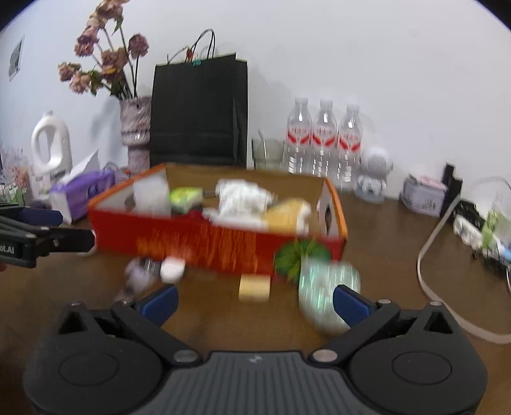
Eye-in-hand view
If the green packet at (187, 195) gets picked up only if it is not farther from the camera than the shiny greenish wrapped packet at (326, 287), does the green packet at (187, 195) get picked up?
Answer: no
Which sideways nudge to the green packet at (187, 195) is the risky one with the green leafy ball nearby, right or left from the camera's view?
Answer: right
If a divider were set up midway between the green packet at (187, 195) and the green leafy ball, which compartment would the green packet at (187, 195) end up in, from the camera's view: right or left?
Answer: left
